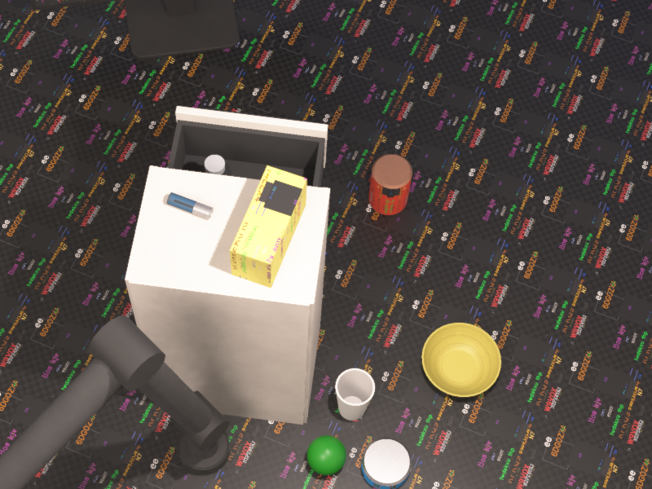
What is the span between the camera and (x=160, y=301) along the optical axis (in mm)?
1783

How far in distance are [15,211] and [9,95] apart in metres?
0.26

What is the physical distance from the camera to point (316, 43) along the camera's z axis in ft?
8.37

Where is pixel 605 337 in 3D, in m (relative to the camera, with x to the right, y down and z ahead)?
(0.509, 0.170, 2.280)

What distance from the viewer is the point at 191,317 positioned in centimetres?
182.1

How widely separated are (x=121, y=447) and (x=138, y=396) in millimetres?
95

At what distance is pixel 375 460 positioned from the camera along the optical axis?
212.6cm

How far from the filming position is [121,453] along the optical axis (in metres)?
2.15

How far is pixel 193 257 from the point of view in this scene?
1760 millimetres

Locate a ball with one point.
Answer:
[326, 455]

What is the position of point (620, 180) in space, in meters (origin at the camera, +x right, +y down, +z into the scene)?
(0.571, -0.124, 2.431)

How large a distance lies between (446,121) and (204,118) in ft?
2.38

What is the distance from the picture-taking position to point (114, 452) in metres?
2.15

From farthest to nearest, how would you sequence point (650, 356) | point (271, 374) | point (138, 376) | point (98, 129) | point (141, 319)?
1. point (98, 129)
2. point (650, 356)
3. point (271, 374)
4. point (141, 319)
5. point (138, 376)

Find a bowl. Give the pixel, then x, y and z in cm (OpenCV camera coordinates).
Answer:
[461,359], at (24.3, 20.6, 224.7)

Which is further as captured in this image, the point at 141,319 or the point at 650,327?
the point at 650,327

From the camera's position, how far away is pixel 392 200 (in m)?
2.33

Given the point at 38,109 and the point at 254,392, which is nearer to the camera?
the point at 254,392

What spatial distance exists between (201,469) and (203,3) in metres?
0.99
